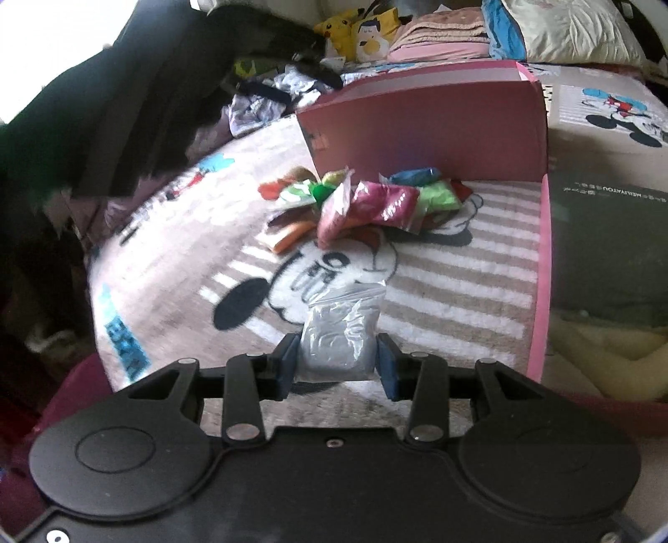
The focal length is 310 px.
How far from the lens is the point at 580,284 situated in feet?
0.443

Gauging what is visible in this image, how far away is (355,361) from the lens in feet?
0.400

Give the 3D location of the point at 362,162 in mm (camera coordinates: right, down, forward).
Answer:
(31, -125, 347)

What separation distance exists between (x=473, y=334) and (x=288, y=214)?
0.218 m

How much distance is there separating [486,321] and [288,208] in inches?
8.57

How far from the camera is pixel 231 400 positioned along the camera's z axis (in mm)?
67

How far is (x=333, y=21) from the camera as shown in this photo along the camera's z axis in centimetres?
156.8

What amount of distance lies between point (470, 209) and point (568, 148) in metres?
0.211

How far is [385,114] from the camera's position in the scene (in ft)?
0.959

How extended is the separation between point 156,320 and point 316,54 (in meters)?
0.308

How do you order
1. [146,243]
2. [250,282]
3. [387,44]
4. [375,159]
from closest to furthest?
[250,282]
[375,159]
[146,243]
[387,44]

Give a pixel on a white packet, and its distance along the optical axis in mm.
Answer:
(340, 334), 131 mm

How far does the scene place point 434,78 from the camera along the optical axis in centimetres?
39.8

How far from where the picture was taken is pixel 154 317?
31.3cm

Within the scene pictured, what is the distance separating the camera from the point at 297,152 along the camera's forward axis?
0.555m

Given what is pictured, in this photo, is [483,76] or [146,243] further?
[146,243]

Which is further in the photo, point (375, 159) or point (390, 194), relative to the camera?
point (375, 159)

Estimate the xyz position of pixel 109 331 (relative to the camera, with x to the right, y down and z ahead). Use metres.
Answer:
(-0.307, 0.083, 0.334)

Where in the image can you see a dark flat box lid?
(605, 251)
